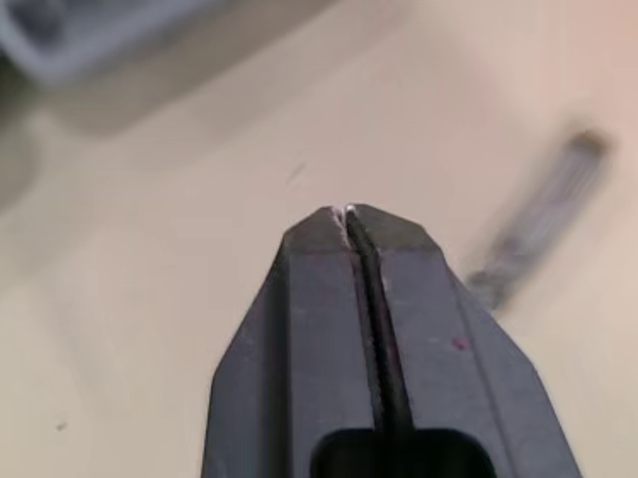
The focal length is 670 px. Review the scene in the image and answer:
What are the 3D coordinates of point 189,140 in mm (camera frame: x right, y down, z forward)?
(-37, -28, 189)

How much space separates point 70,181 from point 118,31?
43 mm

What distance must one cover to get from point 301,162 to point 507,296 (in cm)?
7.1

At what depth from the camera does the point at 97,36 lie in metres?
0.177

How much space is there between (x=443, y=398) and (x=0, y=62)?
0.170m

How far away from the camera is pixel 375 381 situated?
6.5 cm

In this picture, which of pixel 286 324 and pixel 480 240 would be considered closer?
pixel 286 324

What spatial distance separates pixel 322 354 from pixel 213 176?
0.130 meters

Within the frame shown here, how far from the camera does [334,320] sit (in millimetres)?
69

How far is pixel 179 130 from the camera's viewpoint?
189 millimetres

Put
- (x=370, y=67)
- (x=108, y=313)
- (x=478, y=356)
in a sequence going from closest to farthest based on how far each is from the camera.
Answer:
(x=478, y=356) < (x=108, y=313) < (x=370, y=67)

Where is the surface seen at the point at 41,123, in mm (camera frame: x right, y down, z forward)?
(-78, -32, 181)

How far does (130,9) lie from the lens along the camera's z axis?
185 mm

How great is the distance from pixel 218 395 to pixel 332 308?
0.015 meters

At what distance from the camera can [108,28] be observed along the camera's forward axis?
7.04 inches

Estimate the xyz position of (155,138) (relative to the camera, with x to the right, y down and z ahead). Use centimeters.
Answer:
(-4.7, -2.9, 18.7)

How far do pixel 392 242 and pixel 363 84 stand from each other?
0.439ft

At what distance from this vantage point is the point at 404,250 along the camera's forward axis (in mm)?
78

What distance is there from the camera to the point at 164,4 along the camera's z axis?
0.604 ft

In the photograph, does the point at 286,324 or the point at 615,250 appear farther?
the point at 615,250

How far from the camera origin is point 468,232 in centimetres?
20.0

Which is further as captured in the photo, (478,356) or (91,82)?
(91,82)

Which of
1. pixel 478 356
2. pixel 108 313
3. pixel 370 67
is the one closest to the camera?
pixel 478 356
